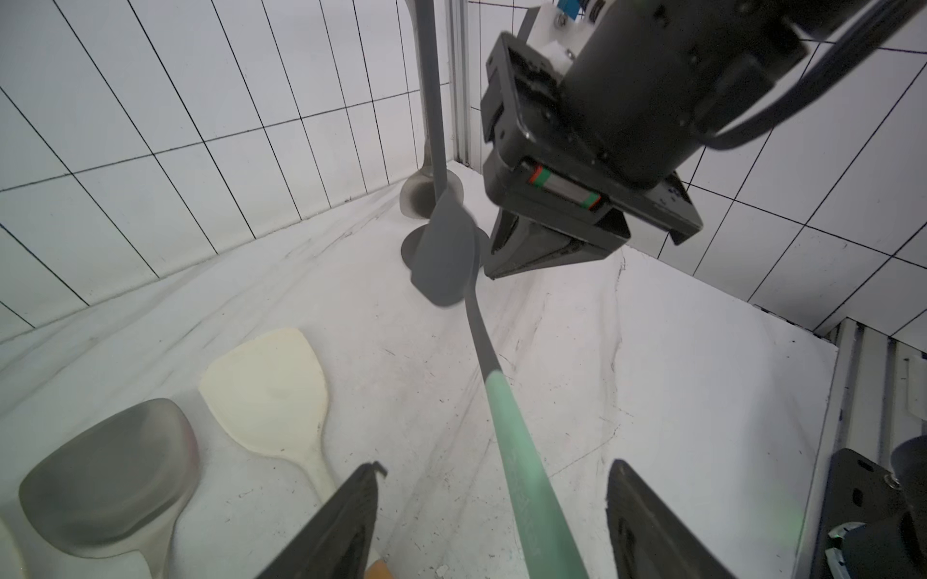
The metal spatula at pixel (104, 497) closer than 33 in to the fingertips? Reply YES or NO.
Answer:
YES
